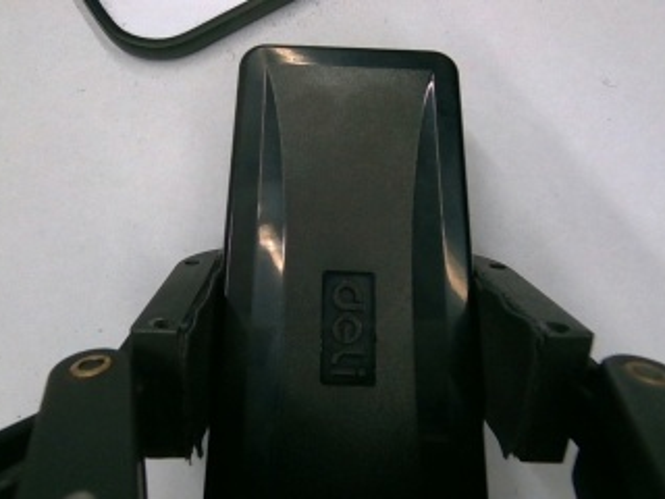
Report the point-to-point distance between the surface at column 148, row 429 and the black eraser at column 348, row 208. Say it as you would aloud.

Five centimetres.

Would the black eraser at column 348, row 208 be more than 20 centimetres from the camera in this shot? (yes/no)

No.

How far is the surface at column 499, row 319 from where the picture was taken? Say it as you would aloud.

Seven centimetres.

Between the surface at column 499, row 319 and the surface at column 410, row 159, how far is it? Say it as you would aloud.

Three centimetres.

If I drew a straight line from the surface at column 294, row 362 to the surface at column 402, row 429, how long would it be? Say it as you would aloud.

Two centimetres.

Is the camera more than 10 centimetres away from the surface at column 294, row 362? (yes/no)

No.

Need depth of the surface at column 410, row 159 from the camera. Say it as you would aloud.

Eight centimetres.

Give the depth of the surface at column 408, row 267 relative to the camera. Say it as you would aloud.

Eight centimetres.

